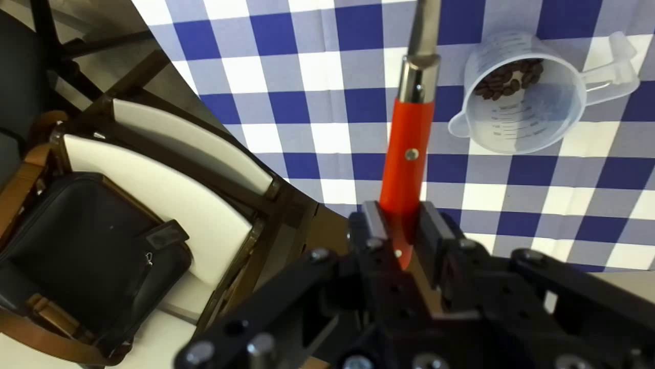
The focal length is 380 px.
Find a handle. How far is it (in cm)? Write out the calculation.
Position in the image: (412, 114)
Edge pixels: (382, 179), (420, 185)
Span in the image = √((420 - 382)² + (185 - 179)²) = 38 px
Physical span ≈ 1.5 cm
Depth = focal length × physical span / span in the image = 380 × 1.5 / 38 = 15.0 cm
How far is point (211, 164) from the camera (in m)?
0.944
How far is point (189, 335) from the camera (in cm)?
102.2
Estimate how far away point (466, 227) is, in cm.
48.5
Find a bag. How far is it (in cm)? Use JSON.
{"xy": [94, 259], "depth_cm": 84.5}
